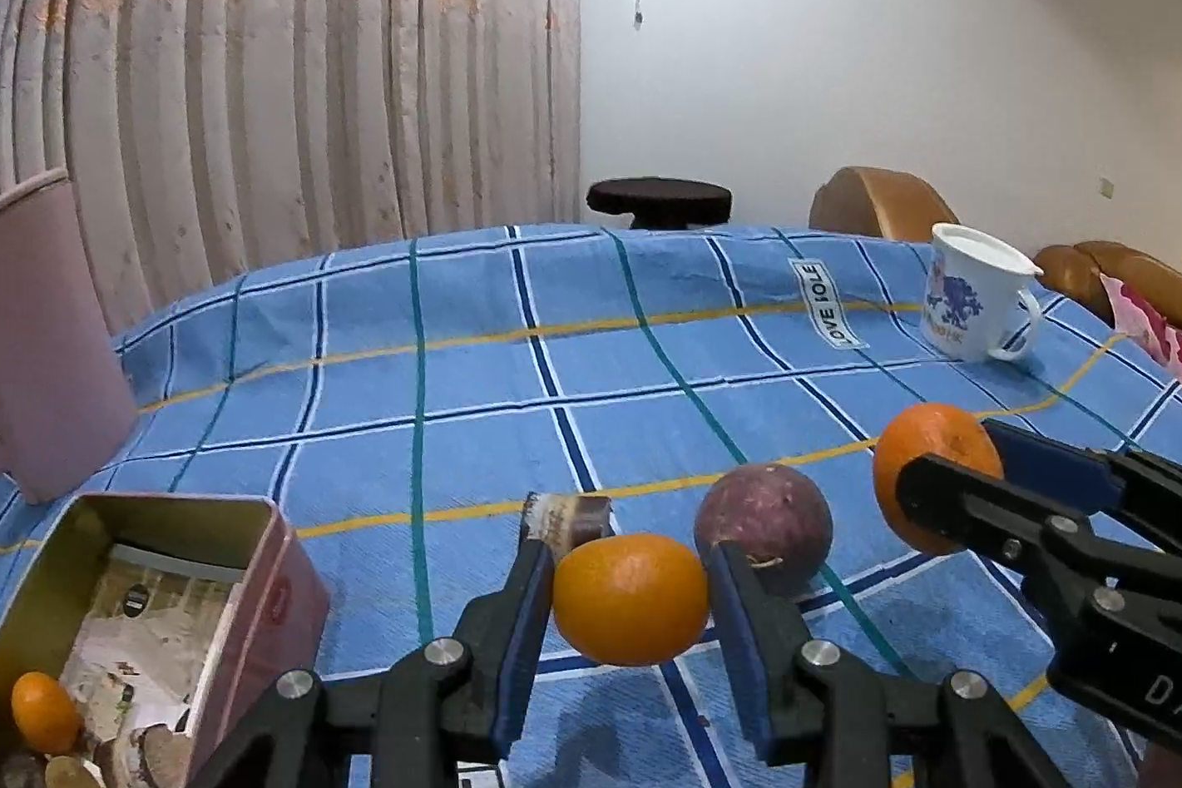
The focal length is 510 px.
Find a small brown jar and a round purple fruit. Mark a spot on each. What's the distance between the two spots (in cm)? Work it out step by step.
Small brown jar: pixel (568, 516), depth ≈ 17.3 cm
Round purple fruit: pixel (764, 528), depth ≈ 15.9 cm
Gap across the image ≈ 6.4 cm
Depth gap = 17.3 - 15.9 = 1.4 cm
Total distance = sqrt(gap across the image^2 + depth gap^2) = sqrt(6.4^2 + 1.4^2) = 6.6 cm
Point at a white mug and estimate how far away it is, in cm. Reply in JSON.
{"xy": [976, 299], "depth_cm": 32.7}
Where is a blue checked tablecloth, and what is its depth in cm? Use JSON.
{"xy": [472, 383], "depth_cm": 29.8}
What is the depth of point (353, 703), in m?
0.066
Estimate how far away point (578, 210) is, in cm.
241.3
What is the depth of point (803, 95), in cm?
194.7
